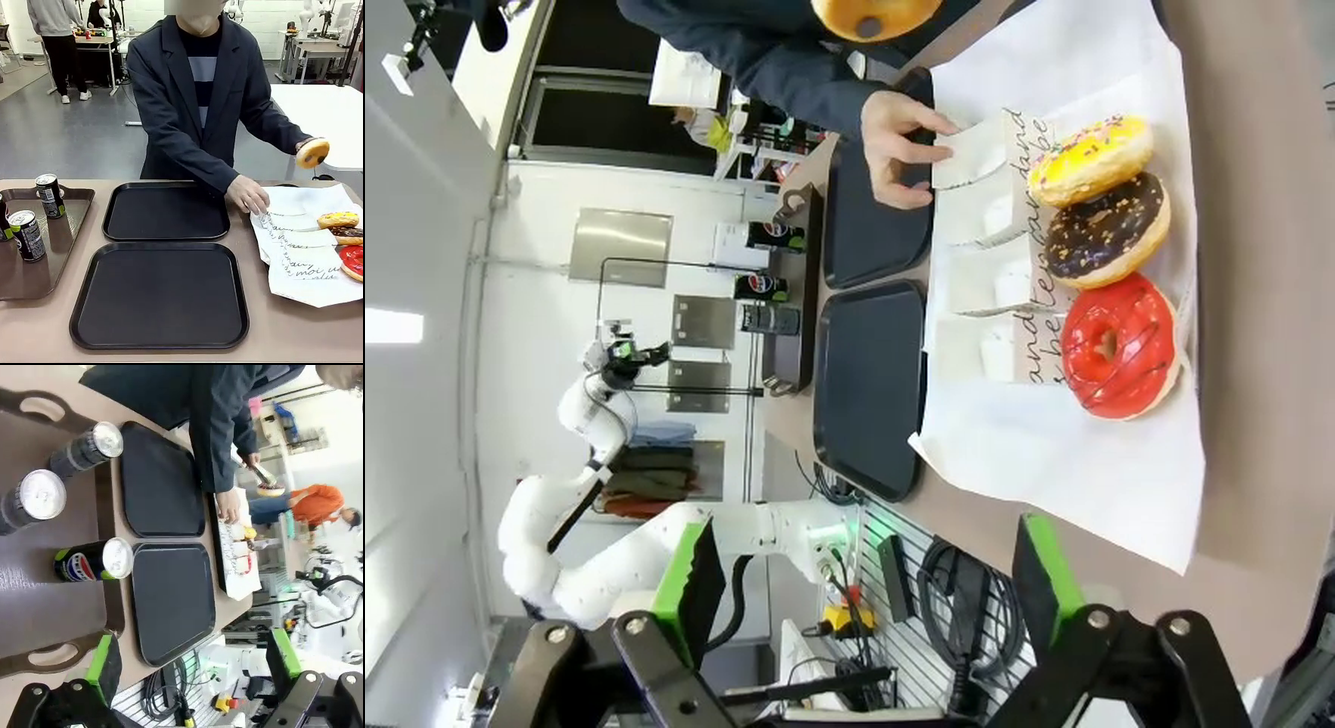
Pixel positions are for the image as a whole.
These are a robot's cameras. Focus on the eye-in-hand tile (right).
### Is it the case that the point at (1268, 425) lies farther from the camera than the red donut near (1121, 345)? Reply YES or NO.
NO

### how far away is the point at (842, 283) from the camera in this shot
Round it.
Around 76cm.

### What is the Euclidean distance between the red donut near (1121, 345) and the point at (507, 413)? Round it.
Estimated: 386cm.

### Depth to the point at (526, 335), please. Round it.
The depth is 326cm.

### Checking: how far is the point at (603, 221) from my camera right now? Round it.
Maybe 328cm.

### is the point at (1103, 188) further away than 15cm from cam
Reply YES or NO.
YES

